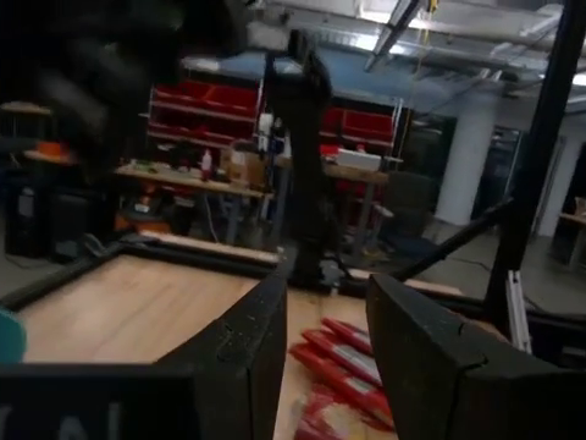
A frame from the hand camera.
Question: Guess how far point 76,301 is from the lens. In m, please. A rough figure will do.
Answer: 0.54 m.

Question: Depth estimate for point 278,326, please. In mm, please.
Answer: 85 mm from the camera.

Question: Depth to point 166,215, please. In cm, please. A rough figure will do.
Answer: Its depth is about 271 cm.

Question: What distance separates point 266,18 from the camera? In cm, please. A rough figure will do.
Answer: The depth is 42 cm.

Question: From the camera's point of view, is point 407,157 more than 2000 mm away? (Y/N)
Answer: Y.

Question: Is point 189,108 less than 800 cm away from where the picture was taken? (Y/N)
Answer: Y.

